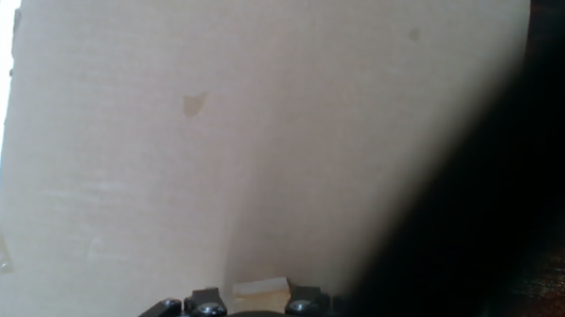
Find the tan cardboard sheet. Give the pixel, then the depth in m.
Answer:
[239,135], 0.276 m

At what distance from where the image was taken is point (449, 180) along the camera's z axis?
11.17 inches

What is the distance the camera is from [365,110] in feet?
0.918

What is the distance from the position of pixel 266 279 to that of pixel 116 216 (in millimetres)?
93

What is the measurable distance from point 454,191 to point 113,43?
214 mm

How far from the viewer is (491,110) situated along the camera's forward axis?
28.5cm

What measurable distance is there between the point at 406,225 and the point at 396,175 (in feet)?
0.097

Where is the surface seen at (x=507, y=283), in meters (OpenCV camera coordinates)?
(0.131, 0.073, 0.287)

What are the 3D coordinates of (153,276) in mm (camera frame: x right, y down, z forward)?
(-74, 68, 274)

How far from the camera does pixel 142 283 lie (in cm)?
27.3

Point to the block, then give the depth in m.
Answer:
(260,287), 0.251 m

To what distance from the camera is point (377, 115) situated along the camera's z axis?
280 millimetres

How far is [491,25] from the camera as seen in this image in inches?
11.20

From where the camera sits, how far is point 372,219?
0.921 ft

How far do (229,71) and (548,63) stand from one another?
18.6cm

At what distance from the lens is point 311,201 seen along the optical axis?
27.9cm
